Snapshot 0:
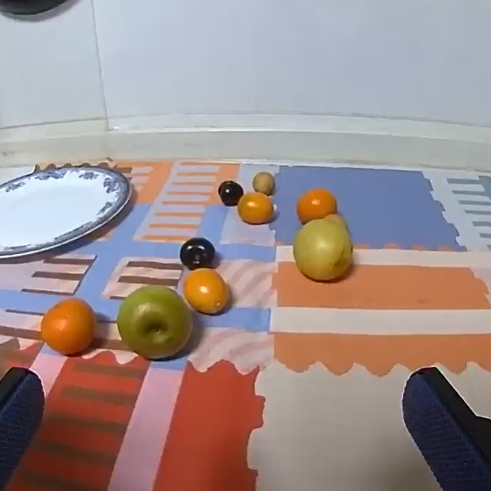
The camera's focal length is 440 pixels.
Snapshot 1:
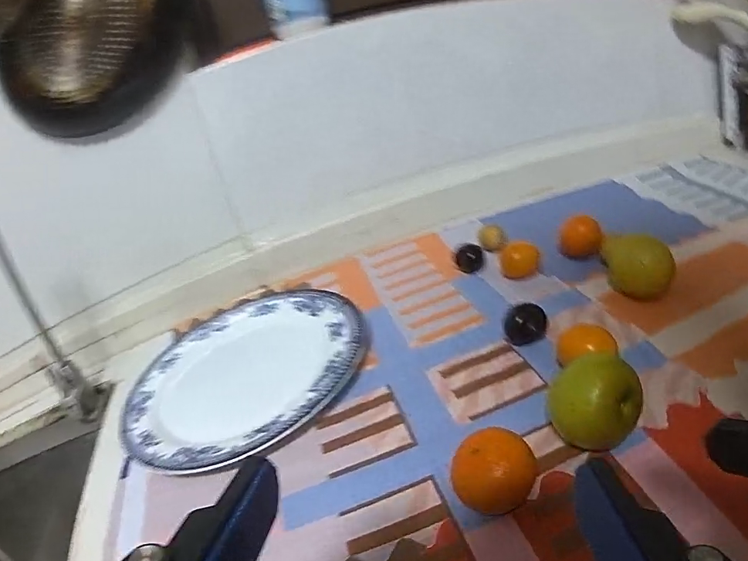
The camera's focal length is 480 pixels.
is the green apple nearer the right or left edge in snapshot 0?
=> left
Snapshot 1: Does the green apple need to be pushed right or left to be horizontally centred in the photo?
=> left
